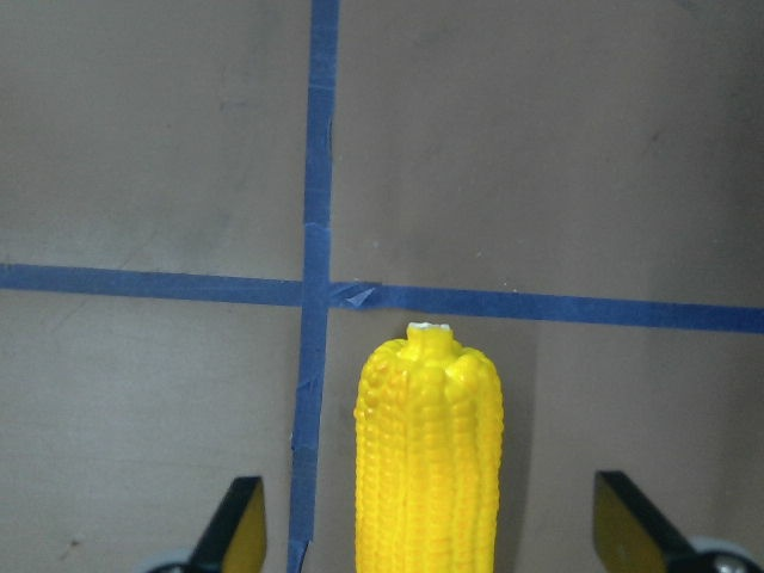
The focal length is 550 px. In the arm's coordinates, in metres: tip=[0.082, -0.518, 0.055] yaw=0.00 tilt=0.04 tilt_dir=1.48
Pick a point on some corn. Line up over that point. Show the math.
Corn: pixel (427, 412)
Spot straight below the gripper: (423, 474)
Gap right in the image: about 0.002 m
Gap up in the image: about 0.020 m
Image right, in the arm's axes = (cos(yaw), sin(yaw)) = (cos(0.00), sin(0.00)) = (1.000, 0.000)
Image up, in the arm's axes = (-sin(yaw), cos(yaw)) = (0.000, 1.000)
Move = gap right * image right + gap up * image up = 0.002 * (1.000, 0.000) + 0.020 * (0.000, 1.000) = (0.002, 0.020) m
New position = tip + move = (0.082, -0.518) + (0.002, 0.020) = (0.084, -0.498) m
Length of the move = sqrt(0.002^2 + 0.020^2) = 0.02010 m
Already lined up (within 0.02 m)? 0.02010 >= 0.02, so no
